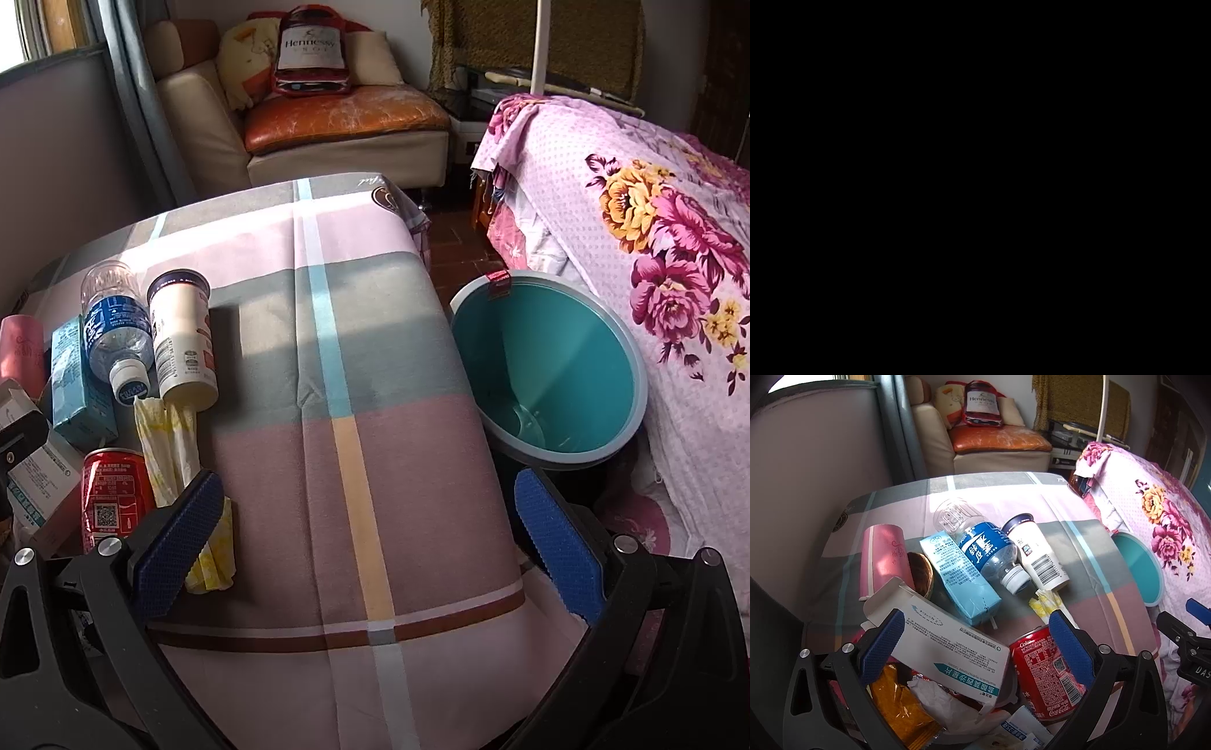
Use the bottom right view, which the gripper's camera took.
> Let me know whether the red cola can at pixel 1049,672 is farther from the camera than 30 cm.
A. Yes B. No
B
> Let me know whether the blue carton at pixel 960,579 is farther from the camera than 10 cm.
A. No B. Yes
B
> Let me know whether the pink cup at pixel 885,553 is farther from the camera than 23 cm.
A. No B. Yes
A
